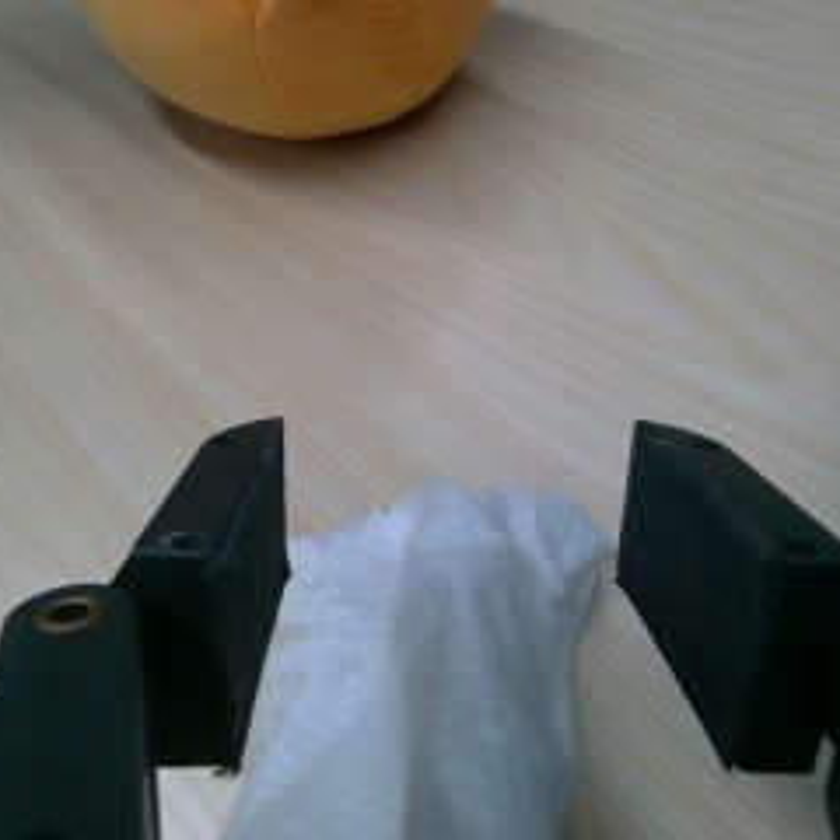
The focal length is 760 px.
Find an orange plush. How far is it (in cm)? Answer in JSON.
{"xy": [292, 68], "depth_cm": 21.0}
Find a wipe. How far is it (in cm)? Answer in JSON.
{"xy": [411, 740], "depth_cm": 10.8}
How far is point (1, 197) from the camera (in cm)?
27.5
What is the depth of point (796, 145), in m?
0.227
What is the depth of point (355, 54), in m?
0.212
